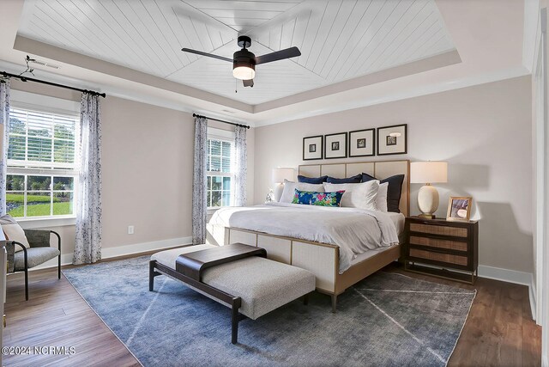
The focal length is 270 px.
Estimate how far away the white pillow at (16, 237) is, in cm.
284.6
